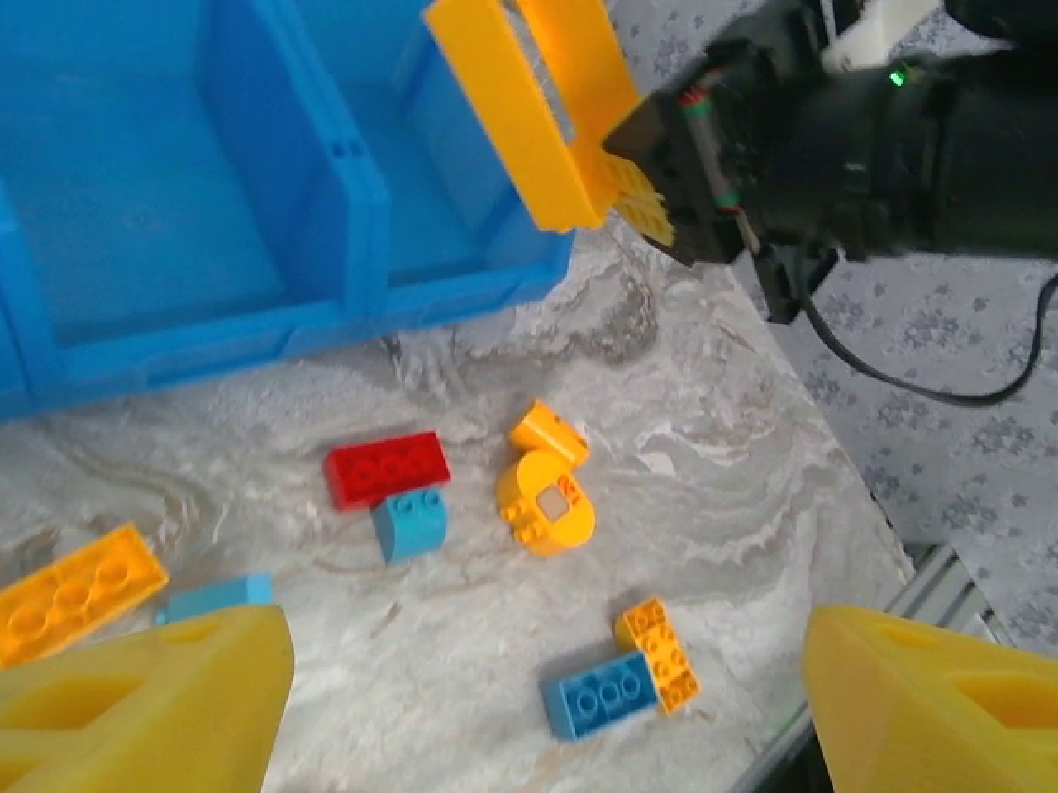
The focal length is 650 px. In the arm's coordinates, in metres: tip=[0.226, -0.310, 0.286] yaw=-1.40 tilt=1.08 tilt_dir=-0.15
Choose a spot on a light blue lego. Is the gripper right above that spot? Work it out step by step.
Light blue lego: at (409, 519)
Going straight down, the gripper lands at: (250, 742)
Error right in the picture ≈ 0.053 m
Error up in the picture ≈ 0.108 m
Picture right, in the arm's axes = (cos(yaw), sin(yaw)) = (cos(-1.40), sin(-1.40)) = (0.170, -0.985)
Picture up, in the arm's axes = (-sin(yaw), cos(yaw)) = (0.985, 0.170)
Move = error right × picture right + error up × picture up = 0.053 × (0.170, -0.985) + 0.108 × (0.985, 0.170) = (0.115, -0.034) m
Goal = tip + move = (0.226, -0.310) + (0.115, -0.034) = (0.341, -0.344) m
Length of the move = √(0.115² + (-0.034)²) = 0.120 m
Lined up (within 0.02 m)? 0.120 ≥ 0.02, so no
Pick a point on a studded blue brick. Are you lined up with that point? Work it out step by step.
Studded blue brick: at (586, 702)
Going straight down, the gripper lands at: (250, 742)
Error right in the picture ≈ 0.173 m
Error up in the picture ≈ 0.025 m
Picture right, in the arm's axes = (cos(yaw), sin(yaw)) = (cos(-1.40), sin(-1.40)) = (0.170, -0.985)
Picture up, in the arm's axes = (-sin(yaw), cos(yaw)) = (0.985, 0.170)
Move = error right × picture right + error up × picture up = 0.173 × (0.170, -0.985) + 0.025 × (0.985, 0.170) = (0.054, -0.166) m
Goal = tip + move = (0.226, -0.310) + (0.054, -0.166) = (0.280, -0.476) m
Length of the move = √(0.054² + (-0.166)²) = 0.175 m
Lined up (within 0.02 m)? 0.175 ≥ 0.02, so no
